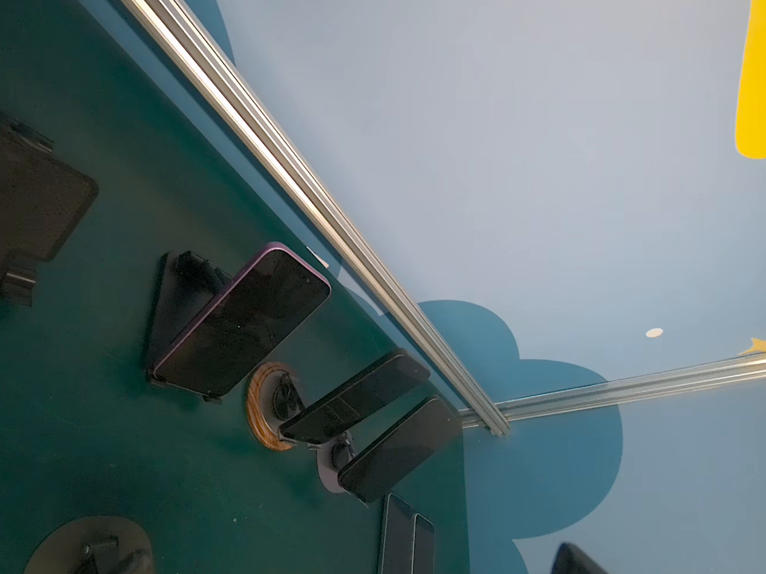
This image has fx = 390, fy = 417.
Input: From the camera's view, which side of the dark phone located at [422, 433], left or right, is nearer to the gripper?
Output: left
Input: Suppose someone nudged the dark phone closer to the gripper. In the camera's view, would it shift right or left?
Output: left
